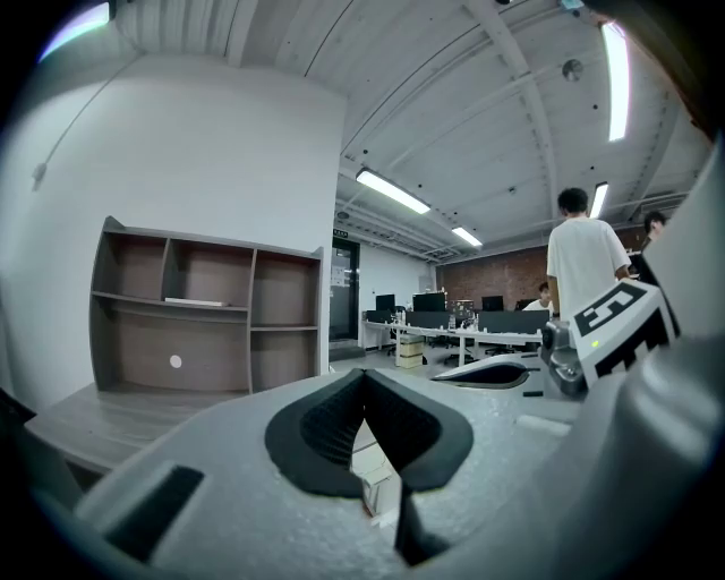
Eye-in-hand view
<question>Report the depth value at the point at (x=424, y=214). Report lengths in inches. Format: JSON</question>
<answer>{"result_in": 113.3}</answer>
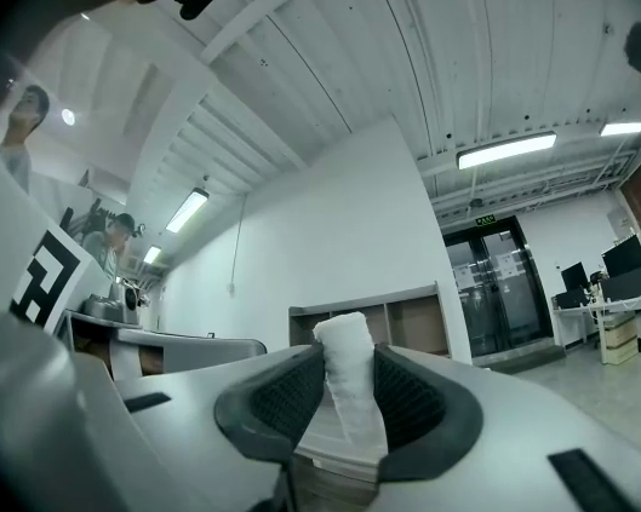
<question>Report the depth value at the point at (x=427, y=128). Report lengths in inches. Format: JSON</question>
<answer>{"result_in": 58.3}</answer>
